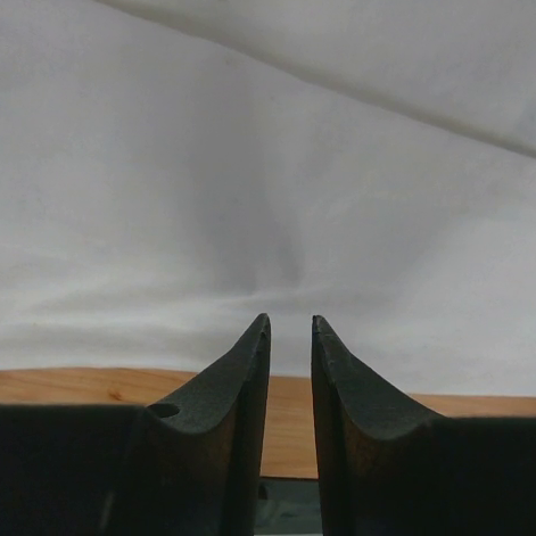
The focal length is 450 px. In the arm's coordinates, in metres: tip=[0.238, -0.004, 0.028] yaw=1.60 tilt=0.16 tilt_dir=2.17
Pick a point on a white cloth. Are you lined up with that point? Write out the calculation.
White cloth: pixel (161, 166)
Going straight down, the gripper lands at: (283, 285)
Gap right in the picture: about -0.031 m
Gap up in the picture: about 0.057 m
Picture right, in the arm's axes = (cos(yaw), sin(yaw)) = (cos(1.60), sin(1.60)) = (-0.029, 1.000)
Picture up, in the arm's axes = (-sin(yaw), cos(yaw)) = (-1.000, -0.029)
Move = gap right * picture right + gap up * picture up = -0.031 * (-0.029, 1.000) + 0.057 * (-1.000, -0.029) = (-0.056, -0.033) m
New position = tip + move = (0.238, -0.004) + (-0.056, -0.033) = (0.182, -0.037) m
Distance to move = sqrt((-0.056)^2 + (-0.033)^2) = 0.065 m
Lined up (within 0.02 m)? 0.065 >= 0.02, so no
